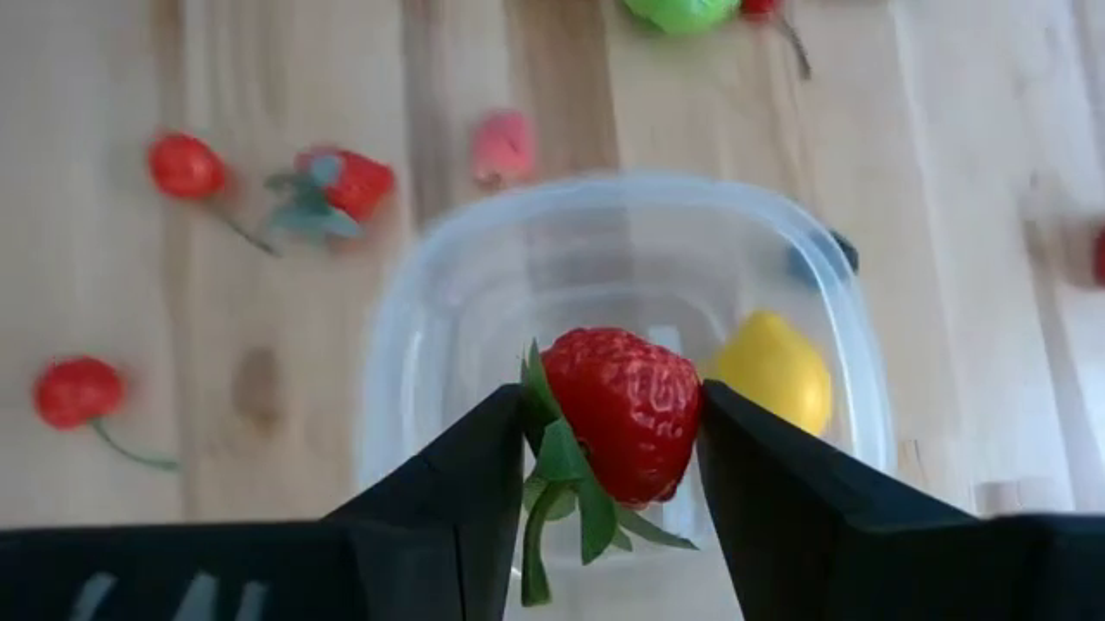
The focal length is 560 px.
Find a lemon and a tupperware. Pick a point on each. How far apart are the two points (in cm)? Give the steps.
Lemon: at (772, 373), depth ≈ 18.7 cm
Tupperware: at (432, 295), depth ≈ 22.5 cm
Gap in the image plane ≈ 12.6 cm
Depth gap = 22.5 - 18.7 = 3.8 cm
Total distance = √(gap in the image plane² + depth gap²) = √(12.6² + 3.8²) = 13.2 cm
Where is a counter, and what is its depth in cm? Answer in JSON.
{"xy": [104, 275], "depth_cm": 22.7}
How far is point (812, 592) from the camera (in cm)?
6.4
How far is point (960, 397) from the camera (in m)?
0.246
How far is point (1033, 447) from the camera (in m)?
0.246
